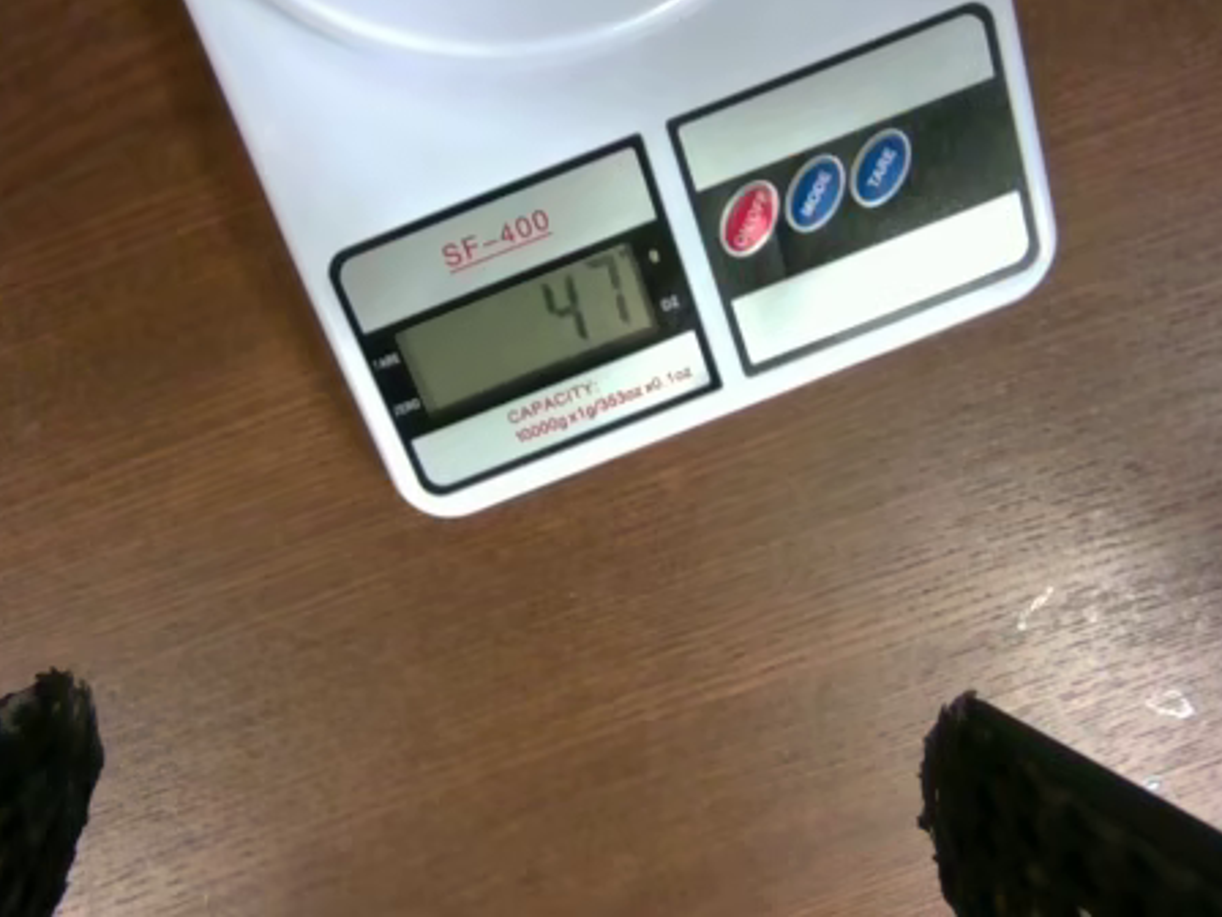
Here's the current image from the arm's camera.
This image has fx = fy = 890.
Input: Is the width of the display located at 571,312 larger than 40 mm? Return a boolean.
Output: False
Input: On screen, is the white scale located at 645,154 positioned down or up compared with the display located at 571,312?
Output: Up
